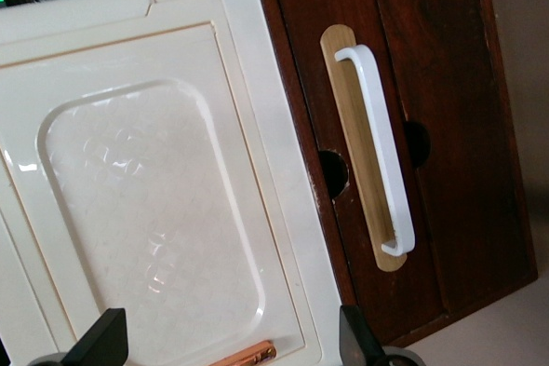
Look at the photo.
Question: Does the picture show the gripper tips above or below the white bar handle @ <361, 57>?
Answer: below

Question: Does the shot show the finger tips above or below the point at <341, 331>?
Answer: above

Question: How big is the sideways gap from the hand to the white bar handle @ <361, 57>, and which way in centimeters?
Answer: right 8.5

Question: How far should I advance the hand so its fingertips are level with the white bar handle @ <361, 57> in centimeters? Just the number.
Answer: 10.6

